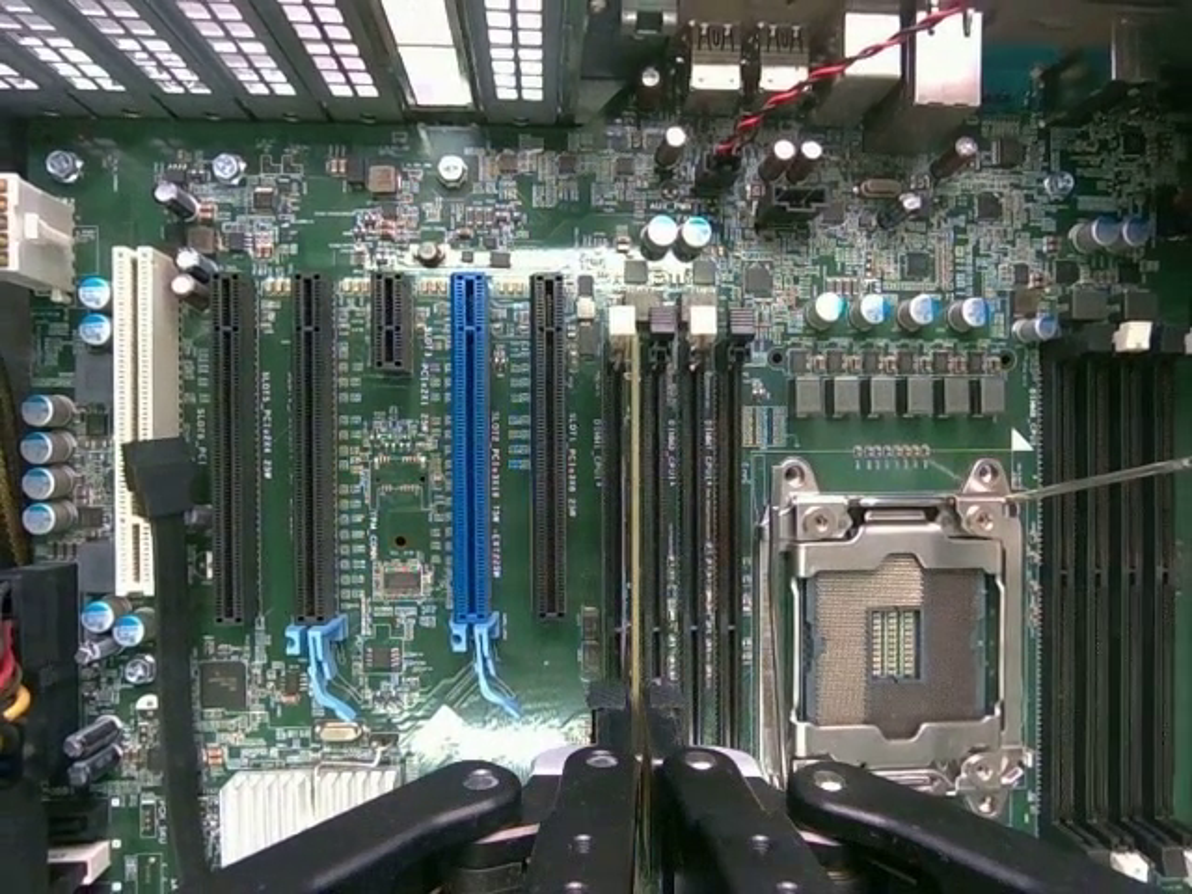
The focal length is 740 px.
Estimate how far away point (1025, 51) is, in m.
0.19
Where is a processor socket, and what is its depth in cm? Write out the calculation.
Pixel: (891, 595)
Opposite edges: (760, 636), (1023, 636)
Apparent span = 1023 - 760 = 263 px
Physical span: about 7.5 cm
Distance from the camera = focal length * physical span / apparent span = 740 * 7.5 / 263 = 21.1 cm
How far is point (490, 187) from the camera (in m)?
0.20
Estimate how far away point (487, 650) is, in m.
0.18
